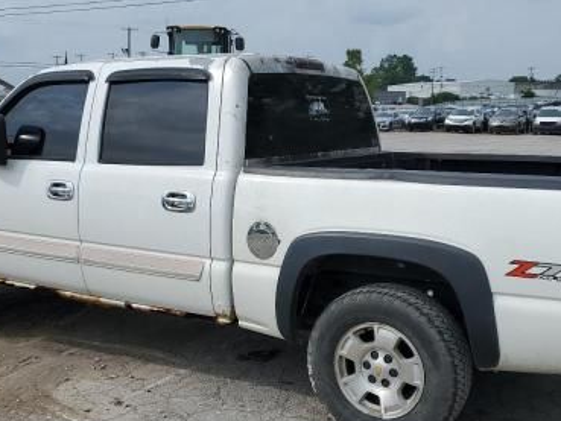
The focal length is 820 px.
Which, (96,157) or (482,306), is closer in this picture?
(482,306)

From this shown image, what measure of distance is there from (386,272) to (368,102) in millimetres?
2203

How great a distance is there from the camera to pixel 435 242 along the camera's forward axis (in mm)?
3819

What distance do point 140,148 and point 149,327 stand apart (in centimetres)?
177

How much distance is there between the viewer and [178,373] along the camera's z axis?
5.15 metres

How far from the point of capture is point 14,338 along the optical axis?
5872 millimetres

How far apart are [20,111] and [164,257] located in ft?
5.28

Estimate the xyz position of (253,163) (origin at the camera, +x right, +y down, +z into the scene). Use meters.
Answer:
(-0.15, -0.26, 4.55)

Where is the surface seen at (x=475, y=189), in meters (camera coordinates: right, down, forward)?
(0.87, -0.09, 3.72)

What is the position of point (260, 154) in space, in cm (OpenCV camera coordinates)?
(-11, -31, 465)

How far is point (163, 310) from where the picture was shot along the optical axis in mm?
4808

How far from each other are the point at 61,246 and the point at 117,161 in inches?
26.9

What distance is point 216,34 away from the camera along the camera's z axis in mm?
25906

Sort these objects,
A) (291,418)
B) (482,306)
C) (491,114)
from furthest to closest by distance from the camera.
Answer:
1. (491,114)
2. (291,418)
3. (482,306)

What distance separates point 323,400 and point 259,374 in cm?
99

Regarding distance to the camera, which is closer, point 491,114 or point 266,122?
point 266,122

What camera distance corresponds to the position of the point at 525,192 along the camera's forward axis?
11.8 ft

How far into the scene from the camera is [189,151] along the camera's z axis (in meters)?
4.60

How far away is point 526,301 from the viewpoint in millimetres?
3664

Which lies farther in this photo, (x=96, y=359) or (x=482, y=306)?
(x=96, y=359)

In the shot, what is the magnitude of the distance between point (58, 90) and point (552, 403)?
358 centimetres

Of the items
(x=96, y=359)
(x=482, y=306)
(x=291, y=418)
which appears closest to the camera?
(x=482, y=306)

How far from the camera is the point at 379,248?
155 inches
